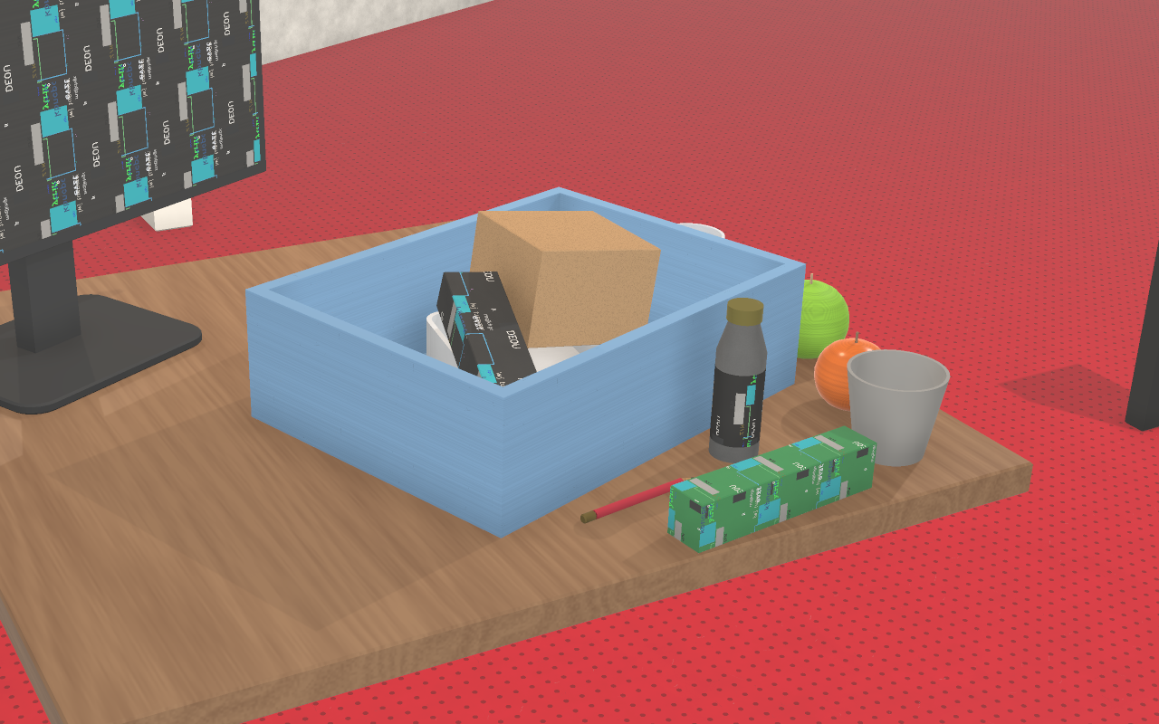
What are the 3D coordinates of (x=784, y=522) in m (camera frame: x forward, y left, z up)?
(1.339, -0.163, -0.128)

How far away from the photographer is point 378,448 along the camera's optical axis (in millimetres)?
1371

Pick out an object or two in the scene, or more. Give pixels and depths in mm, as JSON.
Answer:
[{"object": "bottle", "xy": [739, 384], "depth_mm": 1399}, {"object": "box", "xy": [770, 488], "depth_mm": 1315}]

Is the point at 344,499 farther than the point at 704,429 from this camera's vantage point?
No

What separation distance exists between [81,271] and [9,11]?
209.9 centimetres

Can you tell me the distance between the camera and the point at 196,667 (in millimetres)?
1131

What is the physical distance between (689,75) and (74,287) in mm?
3659

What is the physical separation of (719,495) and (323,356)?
1.139 ft

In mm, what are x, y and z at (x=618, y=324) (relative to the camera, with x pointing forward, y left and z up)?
(1505, -35, 34)

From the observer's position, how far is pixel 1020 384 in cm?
310.6

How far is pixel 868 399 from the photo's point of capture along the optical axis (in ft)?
4.624

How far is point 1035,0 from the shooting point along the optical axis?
6236mm

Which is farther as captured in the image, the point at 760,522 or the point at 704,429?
the point at 704,429

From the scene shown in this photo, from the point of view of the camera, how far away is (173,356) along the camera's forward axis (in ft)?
5.201

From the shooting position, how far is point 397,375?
4.354 ft

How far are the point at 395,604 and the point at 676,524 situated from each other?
0.762 ft

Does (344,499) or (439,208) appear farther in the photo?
(439,208)

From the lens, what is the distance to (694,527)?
1287mm
